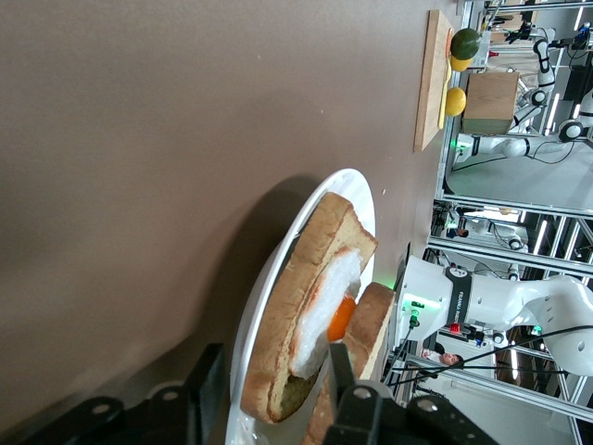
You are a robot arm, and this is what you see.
Operator: How far away does the egg toast at (292, 325) sit from the point where this was shot?
Robot: 19.4 centimetres
Operator: How far away does the spot at (208, 152) sit from the point where this was shot?
Robot: 15.2 centimetres
Operator: How far away does the spot at (464, 304) sit from the point where this was shot?
Robot: 74.6 centimetres
Operator: How far away does the spot at (526, 196) sit from the point where this was shot?
Robot: 212.5 centimetres
Operator: How far away does the spot at (455, 324) sit from the point where this was shot?
Robot: 78.6 centimetres
Operator: How far away does the spot at (86, 23) sit from the point where this was shot?
Robot: 9.7 centimetres
Operator: What's the camera depth reading for the spot at (308, 170)?
Robot: 24.9 centimetres
